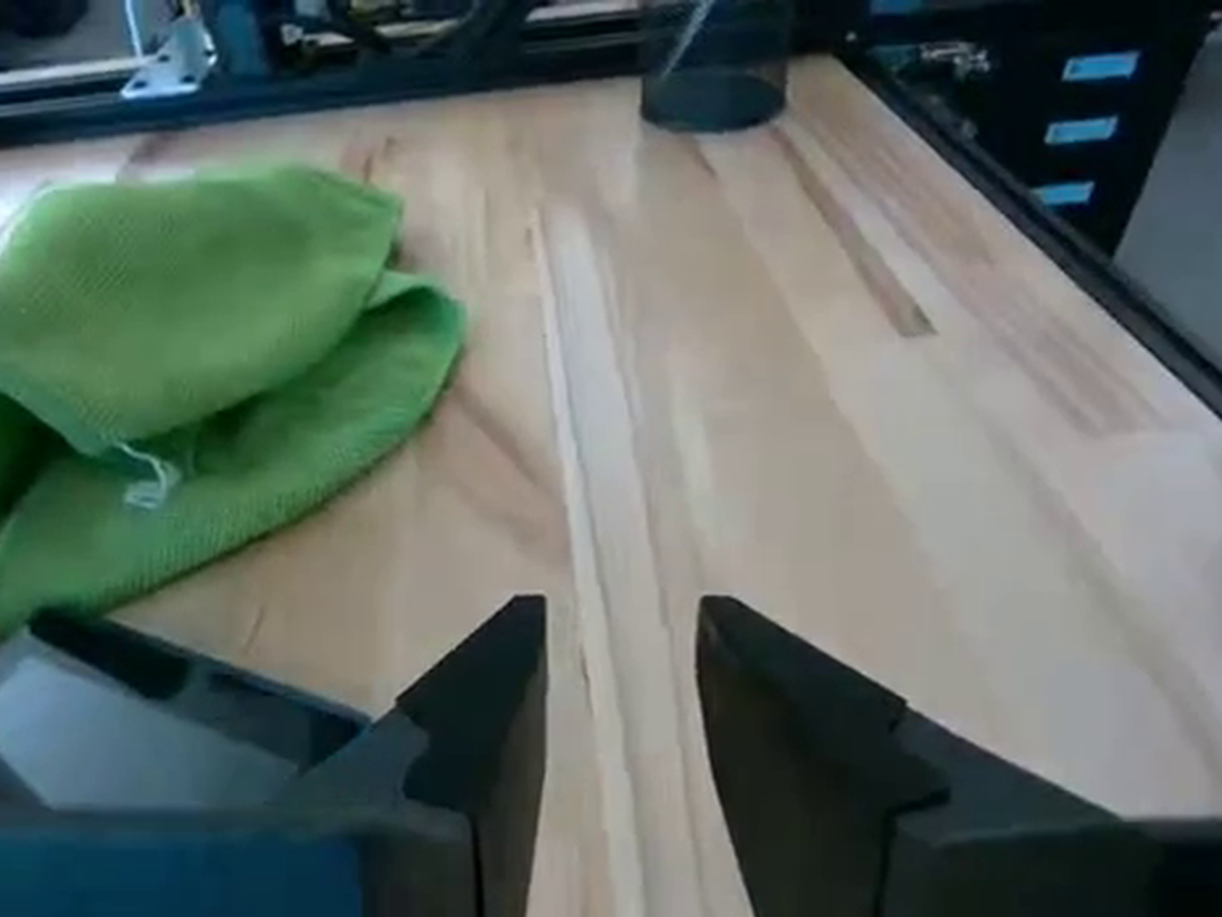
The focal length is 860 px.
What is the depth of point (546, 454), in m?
0.311
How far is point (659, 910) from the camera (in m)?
0.186
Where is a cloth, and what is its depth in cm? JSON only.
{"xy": [188, 359], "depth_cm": 28.1}
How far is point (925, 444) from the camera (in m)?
0.298
